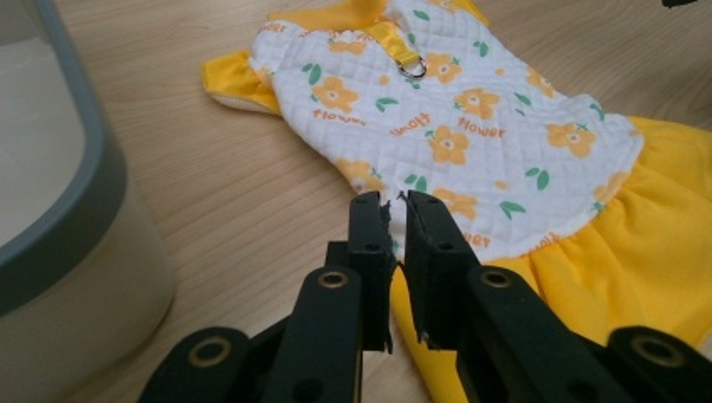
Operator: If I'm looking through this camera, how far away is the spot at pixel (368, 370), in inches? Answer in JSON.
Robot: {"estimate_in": 6.0}
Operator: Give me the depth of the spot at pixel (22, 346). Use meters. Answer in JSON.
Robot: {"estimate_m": 0.101}
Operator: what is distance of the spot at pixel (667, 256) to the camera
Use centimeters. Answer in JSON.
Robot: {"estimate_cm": 18.0}
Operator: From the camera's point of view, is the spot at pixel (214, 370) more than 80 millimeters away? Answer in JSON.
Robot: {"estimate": false}
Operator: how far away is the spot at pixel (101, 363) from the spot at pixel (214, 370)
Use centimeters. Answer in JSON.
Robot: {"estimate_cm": 12.1}
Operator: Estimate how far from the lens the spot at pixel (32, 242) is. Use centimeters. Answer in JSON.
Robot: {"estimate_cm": 7.8}
